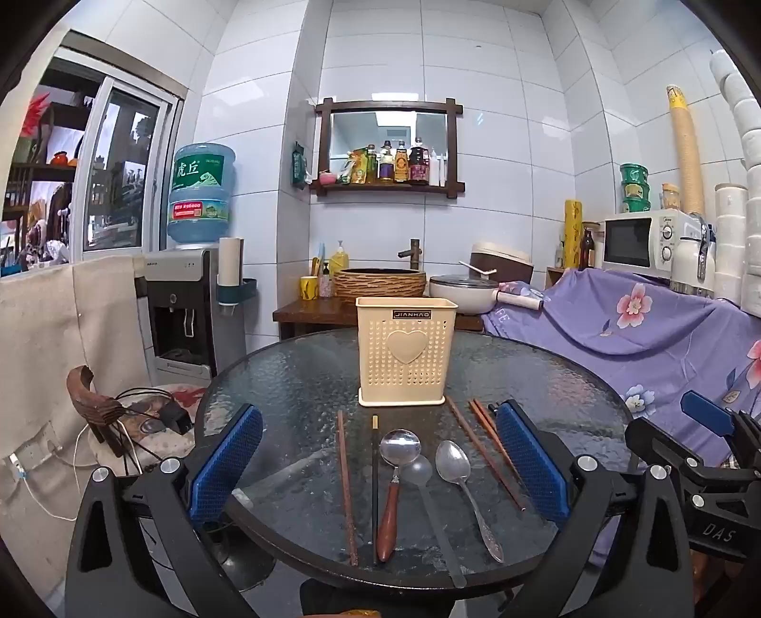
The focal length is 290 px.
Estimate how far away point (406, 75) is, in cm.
121.6
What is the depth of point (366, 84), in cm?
124.8
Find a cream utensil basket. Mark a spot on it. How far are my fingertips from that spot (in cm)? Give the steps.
Where the fingertips would meet: at (379, 395), depth ~ 13.1 cm
Cream utensil basket: at (405, 335), depth ~ 40.6 cm
Ahead = object depth - fingertip depth = 40.6 - 13.1 = 27.5 cm
Right of the fingertips ~ 3.6 cm
Down from the fingertips ~ -1.3 cm
Distance = sqrt(ahead**2 + right**2 + down**2) = sqrt(27.5**2 + 3.6**2 + (-1.3)**2) = 27.8 cm
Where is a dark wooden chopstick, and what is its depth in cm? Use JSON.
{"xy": [458, 415], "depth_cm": 39.8}
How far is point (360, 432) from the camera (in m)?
0.365
